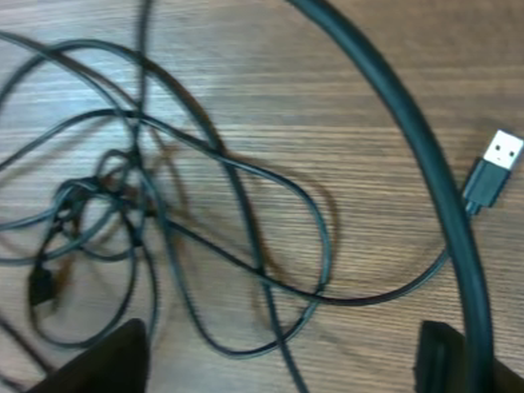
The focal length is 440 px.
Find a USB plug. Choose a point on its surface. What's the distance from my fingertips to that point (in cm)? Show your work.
Where the fingertips would meet: pixel (288, 342), depth ≈ 9.5 cm
USB plug: pixel (491, 169), depth ≈ 16.9 cm
Ahead = object depth - fingertip depth = 16.9 - 9.5 = 7.4 cm
Right of the fingertips ≈ 7.9 cm
Down from the fingertips ≈ -4.0 cm
Total distance = √(ahead² + right² + down²) = √(7.4² + 7.9² + (-4.0)²) = 11.5 cm
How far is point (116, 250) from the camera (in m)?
0.23
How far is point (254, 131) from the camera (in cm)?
20.3
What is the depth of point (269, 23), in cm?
19.7
